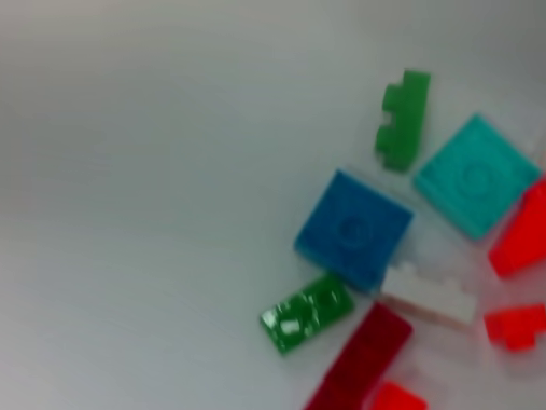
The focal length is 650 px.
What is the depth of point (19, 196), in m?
0.245
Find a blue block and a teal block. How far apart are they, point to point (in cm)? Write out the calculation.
Blue block: pixel (354, 229), depth ~ 23.0 cm
Teal block: pixel (476, 176), depth ~ 23.4 cm
Offset in the image plane ~ 4.8 cm
Depth offset = 23.4 - 23.0 = 0.4 cm
Straight-line distance = sqrt(offset in the image plane**2 + depth offset**2) = sqrt(4.8**2 + 0.4**2) = 4.8 cm
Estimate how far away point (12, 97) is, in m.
0.253
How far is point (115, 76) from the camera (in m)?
0.254
